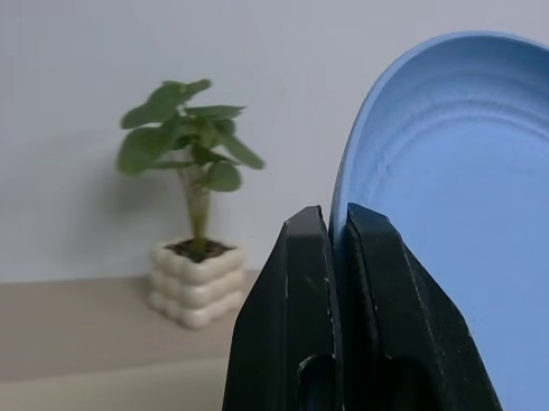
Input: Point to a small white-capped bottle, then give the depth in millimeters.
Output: I don't see the small white-capped bottle anywhere in the frame.
Input: Who's closer to the camera, the spot at pixel (419, 95) or the spot at pixel (152, 113)? Tell me briefly.
Output: Going with the spot at pixel (419, 95).
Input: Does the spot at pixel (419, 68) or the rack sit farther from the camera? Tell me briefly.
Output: No rack in view, so I can't say.
Input: Where in the image can you see the potted plant?
Output: (196, 236)
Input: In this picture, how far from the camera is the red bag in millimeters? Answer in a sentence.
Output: I can't answer that: there isn't a red bag in the photo.
